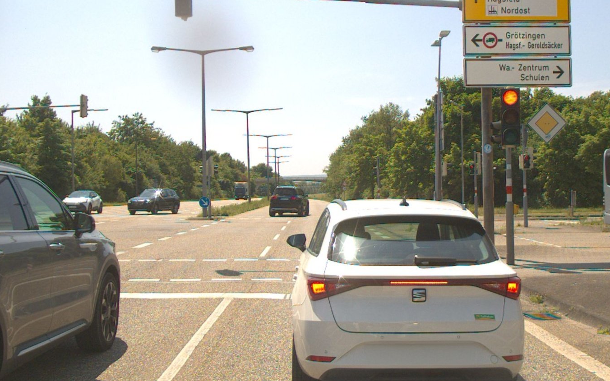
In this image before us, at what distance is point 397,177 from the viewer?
213 ft

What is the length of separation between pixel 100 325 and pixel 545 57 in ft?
43.4

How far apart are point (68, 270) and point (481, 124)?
5897cm

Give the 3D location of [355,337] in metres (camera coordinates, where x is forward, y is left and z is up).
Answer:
(4.70, -0.32, -0.90)

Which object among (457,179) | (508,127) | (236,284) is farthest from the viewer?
(457,179)

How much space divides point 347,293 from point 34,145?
76.6 metres

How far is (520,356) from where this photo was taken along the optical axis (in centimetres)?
479

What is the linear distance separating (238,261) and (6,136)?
2125 inches

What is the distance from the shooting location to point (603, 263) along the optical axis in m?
14.5

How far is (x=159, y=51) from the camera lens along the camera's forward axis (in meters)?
40.6

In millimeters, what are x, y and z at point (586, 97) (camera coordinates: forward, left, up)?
(64890, -25441, 8014)

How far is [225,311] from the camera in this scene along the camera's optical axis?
9346 mm

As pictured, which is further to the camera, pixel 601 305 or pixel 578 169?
pixel 578 169

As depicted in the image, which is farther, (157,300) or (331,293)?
(157,300)

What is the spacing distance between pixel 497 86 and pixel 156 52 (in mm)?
27623

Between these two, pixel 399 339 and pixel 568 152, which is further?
pixel 568 152

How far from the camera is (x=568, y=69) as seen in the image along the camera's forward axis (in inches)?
665

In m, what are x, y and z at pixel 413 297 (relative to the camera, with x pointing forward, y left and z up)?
(4.77, -0.71, -0.67)

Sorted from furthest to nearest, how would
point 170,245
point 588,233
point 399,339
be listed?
1. point 588,233
2. point 170,245
3. point 399,339

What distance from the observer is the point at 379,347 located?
469 centimetres

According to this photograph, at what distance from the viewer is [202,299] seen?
10388mm

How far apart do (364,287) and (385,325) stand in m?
0.27

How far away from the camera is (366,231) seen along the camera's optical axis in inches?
198
